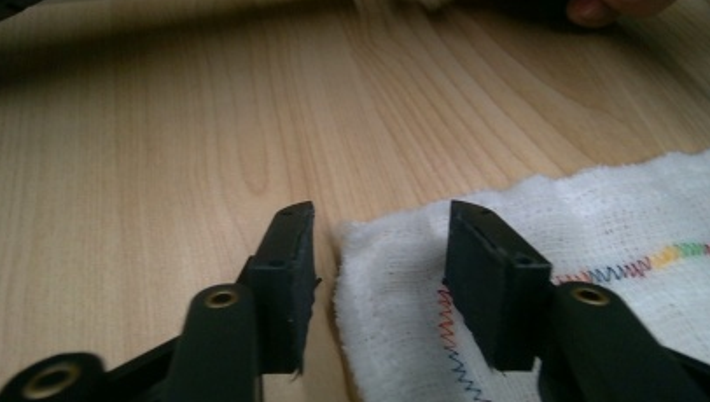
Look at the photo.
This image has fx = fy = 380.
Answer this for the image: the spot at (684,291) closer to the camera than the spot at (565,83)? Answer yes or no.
yes
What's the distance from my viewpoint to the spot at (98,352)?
0.098m
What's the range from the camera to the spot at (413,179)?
0.127m
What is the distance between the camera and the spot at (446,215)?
0.119m
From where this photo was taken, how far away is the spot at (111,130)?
0.132m
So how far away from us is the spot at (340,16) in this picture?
0.165m
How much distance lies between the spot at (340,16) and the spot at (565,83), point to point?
0.096m
